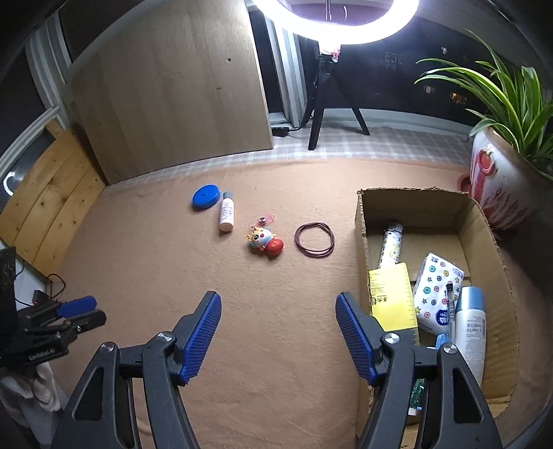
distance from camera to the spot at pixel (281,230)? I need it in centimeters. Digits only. 28.7
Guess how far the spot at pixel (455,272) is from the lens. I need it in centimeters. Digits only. 17.0
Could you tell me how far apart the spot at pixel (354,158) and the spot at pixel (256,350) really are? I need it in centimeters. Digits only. 34.7
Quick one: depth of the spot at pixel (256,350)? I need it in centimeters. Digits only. 20.4
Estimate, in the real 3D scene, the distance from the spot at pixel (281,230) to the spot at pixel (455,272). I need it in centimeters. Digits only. 22.5
